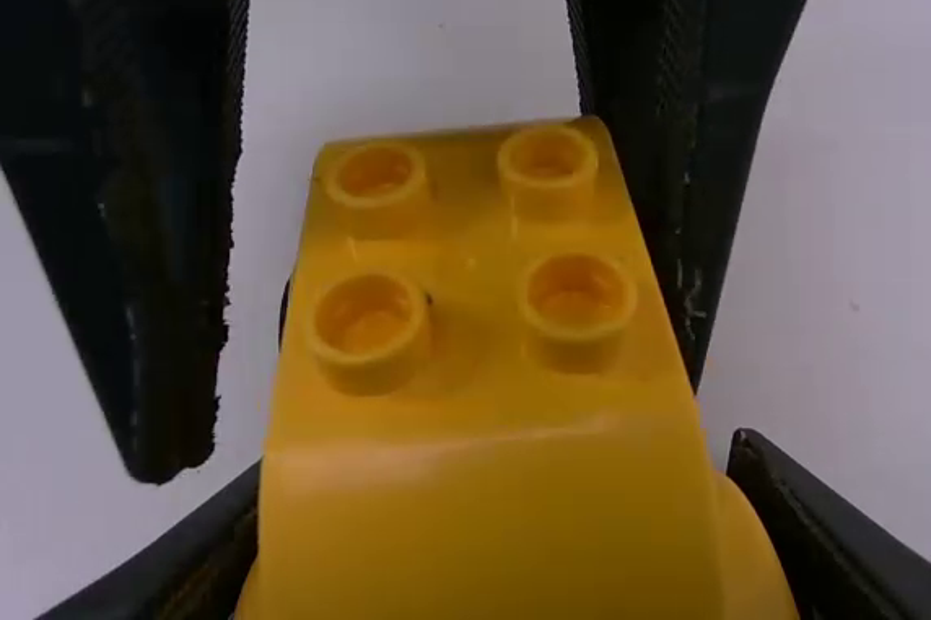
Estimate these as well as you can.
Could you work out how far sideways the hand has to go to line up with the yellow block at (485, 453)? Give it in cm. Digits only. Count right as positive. -0.4
